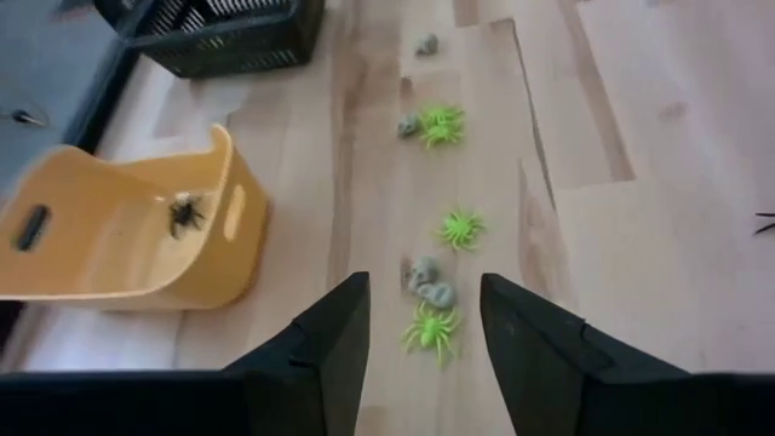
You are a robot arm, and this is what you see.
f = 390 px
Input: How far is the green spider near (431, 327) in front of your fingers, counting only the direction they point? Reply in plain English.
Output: The approach-axis offset between the TCP and the green spider near (431, 327) is 7.2 cm.
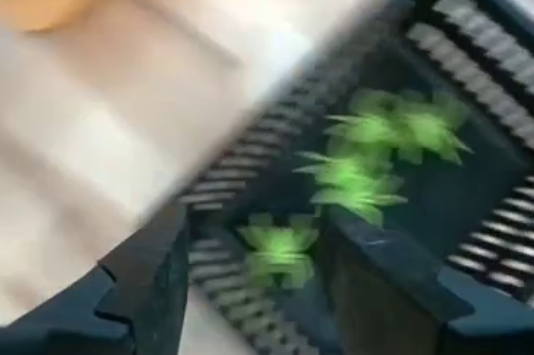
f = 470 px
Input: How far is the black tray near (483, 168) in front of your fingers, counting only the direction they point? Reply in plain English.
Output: The approach-axis offset between the TCP and the black tray near (483, 168) is 9.7 cm.
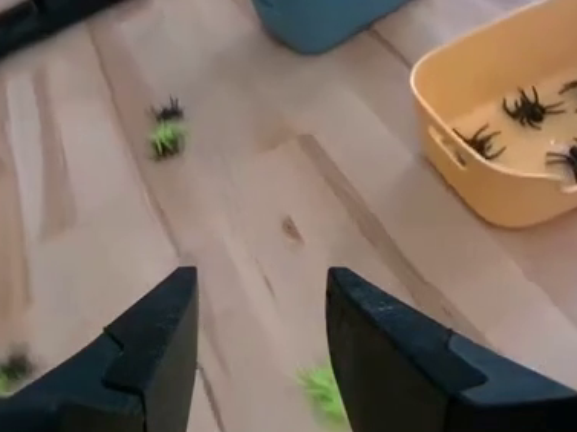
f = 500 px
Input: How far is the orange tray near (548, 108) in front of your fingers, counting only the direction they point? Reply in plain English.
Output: The approach-axis offset between the TCP and the orange tray near (548, 108) is 20.7 cm.
